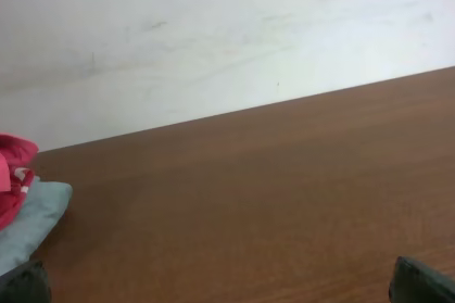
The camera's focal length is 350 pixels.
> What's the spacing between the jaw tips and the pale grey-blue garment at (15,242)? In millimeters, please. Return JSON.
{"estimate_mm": 340}
